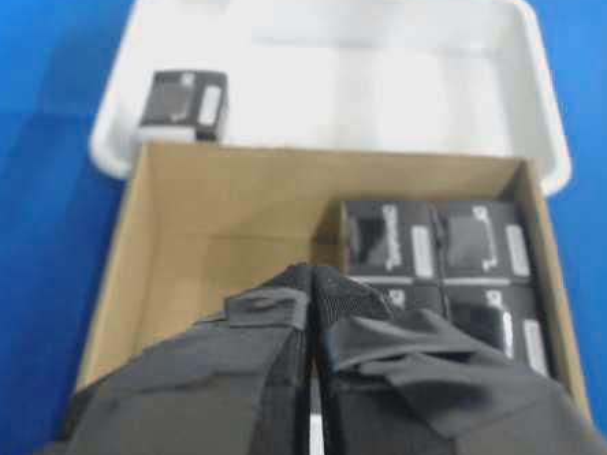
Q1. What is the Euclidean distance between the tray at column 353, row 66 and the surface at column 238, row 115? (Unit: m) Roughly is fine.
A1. Approximately 0.10 m.

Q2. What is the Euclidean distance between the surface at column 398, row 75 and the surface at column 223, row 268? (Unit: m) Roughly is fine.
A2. Approximately 0.22 m.

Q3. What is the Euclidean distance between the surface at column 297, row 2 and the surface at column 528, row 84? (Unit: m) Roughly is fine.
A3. Approximately 0.18 m.

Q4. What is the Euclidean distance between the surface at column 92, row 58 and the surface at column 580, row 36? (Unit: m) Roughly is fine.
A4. Approximately 0.37 m.

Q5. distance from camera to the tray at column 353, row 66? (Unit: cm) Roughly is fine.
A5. 63 cm from the camera.

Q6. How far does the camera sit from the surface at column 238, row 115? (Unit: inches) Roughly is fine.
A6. Somewhere near 23 in.

